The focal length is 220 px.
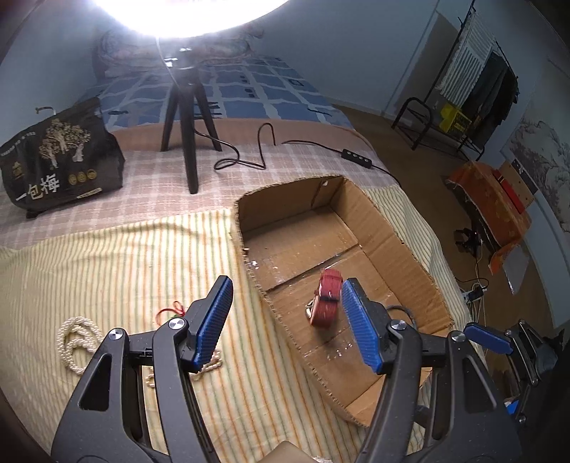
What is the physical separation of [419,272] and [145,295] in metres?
0.321

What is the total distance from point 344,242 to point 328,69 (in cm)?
165.7

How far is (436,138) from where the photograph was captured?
1.950m

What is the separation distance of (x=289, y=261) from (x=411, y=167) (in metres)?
1.415

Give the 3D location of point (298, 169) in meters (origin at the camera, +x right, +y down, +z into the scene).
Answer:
(0.022, -0.099, 0.382)

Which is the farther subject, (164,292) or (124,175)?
(124,175)

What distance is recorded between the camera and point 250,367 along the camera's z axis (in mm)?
183

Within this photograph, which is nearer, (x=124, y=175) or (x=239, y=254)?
(x=239, y=254)

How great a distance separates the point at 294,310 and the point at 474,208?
5.357ft

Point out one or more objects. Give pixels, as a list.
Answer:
- red string (174, 310)
- pearl necklaces (76, 342)

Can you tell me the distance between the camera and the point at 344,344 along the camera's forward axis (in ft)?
0.696

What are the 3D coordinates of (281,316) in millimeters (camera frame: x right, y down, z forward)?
(-4, 97, 220)

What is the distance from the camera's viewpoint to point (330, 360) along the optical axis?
0.198 meters

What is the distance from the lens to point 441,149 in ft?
5.877

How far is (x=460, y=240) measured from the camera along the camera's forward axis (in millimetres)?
943

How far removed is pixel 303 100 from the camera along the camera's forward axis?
67.1cm

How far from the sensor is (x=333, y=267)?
0.271 metres

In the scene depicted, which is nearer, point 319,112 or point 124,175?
point 124,175
